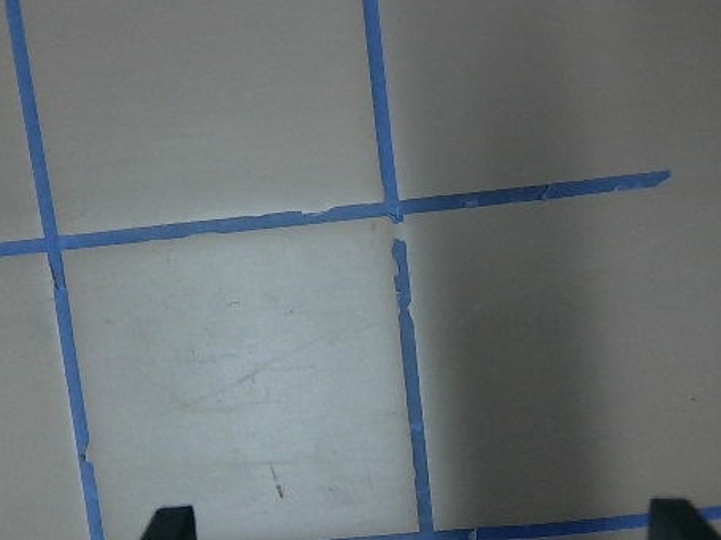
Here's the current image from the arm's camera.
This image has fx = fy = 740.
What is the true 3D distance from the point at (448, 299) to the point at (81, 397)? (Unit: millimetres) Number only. 273
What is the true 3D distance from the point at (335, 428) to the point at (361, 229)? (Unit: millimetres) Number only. 144
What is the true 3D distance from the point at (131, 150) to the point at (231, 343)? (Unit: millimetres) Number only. 152
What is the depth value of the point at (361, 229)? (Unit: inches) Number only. 20.0
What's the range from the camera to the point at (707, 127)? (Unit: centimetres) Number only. 48.8
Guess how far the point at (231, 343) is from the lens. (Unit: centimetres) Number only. 52.4
